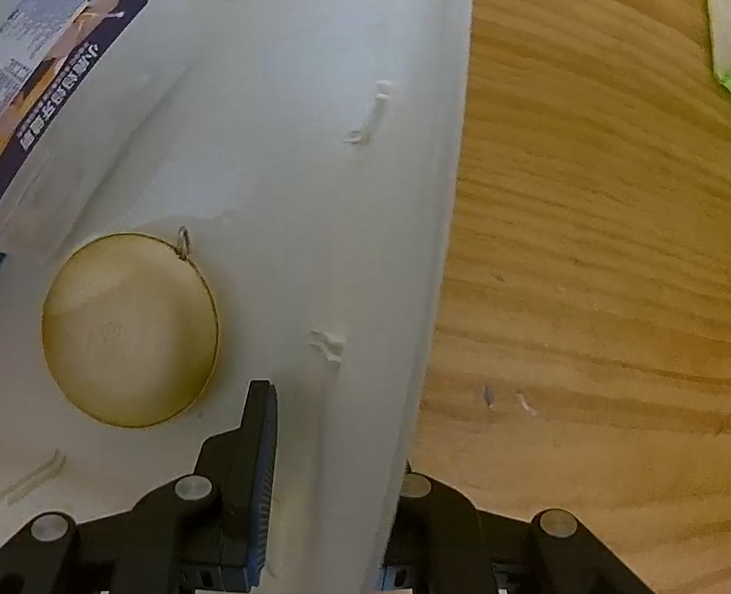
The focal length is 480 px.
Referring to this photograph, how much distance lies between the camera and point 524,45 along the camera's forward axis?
157 mm

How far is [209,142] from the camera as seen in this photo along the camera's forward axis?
13.2 cm

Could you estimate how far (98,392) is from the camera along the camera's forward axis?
112mm

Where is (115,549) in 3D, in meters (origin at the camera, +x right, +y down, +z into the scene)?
(-0.038, 0.042, 0.061)

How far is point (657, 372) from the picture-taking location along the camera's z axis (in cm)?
16.4

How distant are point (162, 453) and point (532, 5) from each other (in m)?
0.211

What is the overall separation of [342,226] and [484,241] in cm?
5.2

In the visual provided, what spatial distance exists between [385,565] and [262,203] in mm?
101

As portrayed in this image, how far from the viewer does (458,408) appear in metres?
0.153

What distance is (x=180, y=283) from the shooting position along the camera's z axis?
0.120m

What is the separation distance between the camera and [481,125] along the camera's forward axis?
15.5 centimetres

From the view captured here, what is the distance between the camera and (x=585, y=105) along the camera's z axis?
16.0 centimetres

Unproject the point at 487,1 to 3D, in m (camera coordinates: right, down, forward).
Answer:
(0.052, -0.114, 0.156)

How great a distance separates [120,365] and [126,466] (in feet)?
0.120
